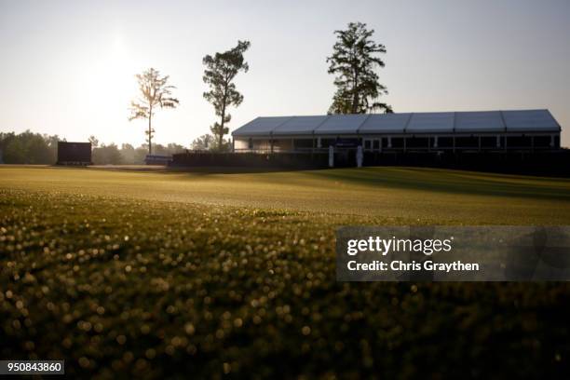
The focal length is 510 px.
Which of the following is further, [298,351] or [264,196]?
[264,196]

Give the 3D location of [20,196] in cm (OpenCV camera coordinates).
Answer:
(-495, 11, 947)

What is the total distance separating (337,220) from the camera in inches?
303

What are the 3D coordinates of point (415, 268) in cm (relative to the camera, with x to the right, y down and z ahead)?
(130, 78, 504)

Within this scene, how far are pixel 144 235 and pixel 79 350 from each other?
2.20m

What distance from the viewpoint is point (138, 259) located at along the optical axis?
17.9 ft

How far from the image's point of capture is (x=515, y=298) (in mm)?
4461

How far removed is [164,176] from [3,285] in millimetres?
28969

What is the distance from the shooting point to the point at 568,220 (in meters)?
11.1

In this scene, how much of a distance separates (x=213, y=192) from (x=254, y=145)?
4411 centimetres

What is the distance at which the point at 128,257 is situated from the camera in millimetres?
5551

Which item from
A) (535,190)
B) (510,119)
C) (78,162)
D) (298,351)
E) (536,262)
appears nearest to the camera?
(298,351)

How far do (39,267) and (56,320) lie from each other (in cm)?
111

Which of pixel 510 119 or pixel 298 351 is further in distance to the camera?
pixel 510 119

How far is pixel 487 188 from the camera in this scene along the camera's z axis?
24.3 meters

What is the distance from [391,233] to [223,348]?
2979mm

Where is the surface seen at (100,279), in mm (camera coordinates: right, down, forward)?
(-1831, 890, 5020)

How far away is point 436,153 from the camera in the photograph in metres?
42.8

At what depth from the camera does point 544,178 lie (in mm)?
36281

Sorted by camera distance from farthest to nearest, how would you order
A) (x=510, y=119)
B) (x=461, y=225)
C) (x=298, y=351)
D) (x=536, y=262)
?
(x=510, y=119), (x=461, y=225), (x=536, y=262), (x=298, y=351)

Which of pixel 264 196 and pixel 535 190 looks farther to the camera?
pixel 535 190

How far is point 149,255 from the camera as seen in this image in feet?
18.3

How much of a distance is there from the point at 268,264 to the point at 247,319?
103 centimetres
